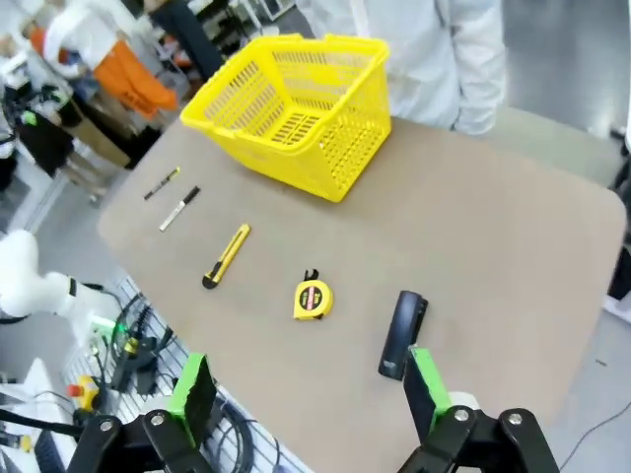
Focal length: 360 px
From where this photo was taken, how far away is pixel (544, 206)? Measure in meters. 0.454 m
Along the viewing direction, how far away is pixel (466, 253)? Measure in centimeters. 50.1 cm
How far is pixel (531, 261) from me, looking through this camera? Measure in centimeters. 43.8 cm
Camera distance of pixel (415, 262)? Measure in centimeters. 54.3 cm
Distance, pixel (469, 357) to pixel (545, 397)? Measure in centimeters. 12.2 cm
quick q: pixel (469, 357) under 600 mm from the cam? Yep
